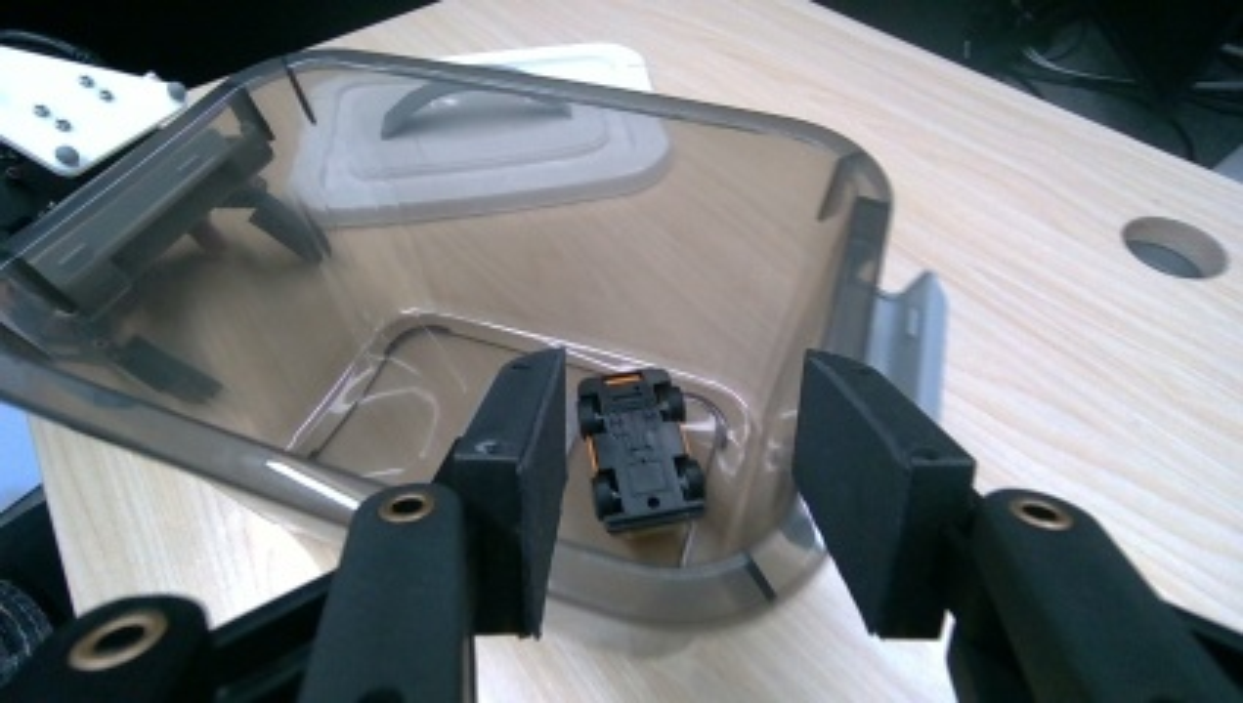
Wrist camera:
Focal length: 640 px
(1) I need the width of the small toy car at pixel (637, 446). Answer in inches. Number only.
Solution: 1.4
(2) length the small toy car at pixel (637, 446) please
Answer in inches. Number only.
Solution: 2.5
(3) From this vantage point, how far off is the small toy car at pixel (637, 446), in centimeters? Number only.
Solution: 24.3
